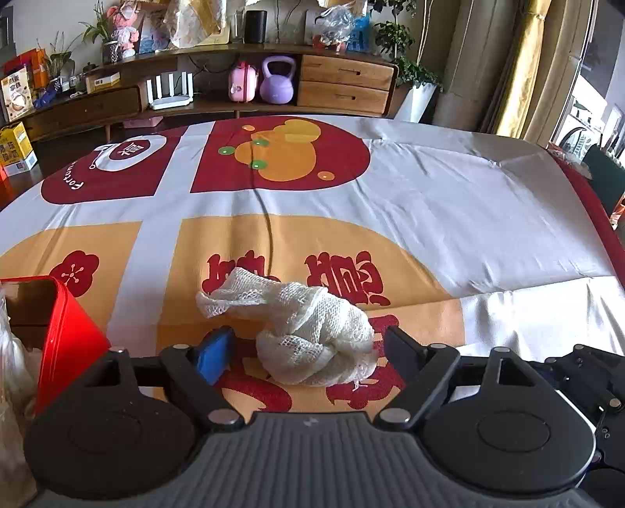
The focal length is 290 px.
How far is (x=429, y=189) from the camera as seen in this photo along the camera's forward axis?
327mm

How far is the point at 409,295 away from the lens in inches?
8.35

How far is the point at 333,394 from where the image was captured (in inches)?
6.13

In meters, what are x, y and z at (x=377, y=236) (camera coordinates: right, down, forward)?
(0.060, -0.021, 0.254)

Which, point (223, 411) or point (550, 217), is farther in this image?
point (550, 217)

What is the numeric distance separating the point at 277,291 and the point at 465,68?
184.6cm

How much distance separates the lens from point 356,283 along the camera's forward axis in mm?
215

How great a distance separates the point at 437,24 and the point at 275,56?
3.263 ft

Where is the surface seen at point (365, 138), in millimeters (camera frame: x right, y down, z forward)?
(82, -180, 399)

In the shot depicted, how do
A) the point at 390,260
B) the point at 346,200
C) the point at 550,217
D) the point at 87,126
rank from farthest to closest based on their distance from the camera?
the point at 87,126, the point at 550,217, the point at 346,200, the point at 390,260

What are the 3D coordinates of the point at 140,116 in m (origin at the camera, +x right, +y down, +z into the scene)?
(-0.923, -0.785, 1.260)

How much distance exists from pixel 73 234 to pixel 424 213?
0.356 metres

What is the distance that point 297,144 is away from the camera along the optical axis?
1.175ft

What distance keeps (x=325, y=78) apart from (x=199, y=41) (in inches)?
29.20

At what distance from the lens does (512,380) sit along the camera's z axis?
0.072 metres

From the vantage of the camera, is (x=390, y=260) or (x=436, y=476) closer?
(x=436, y=476)

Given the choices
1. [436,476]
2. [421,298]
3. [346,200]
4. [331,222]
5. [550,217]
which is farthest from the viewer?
[550,217]

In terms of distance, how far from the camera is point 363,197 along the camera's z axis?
11.56 inches

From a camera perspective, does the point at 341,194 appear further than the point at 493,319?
Yes

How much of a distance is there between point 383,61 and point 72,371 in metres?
1.732

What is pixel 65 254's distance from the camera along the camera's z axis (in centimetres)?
19.6

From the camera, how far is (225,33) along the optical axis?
1200 mm

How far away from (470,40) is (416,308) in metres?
1.806
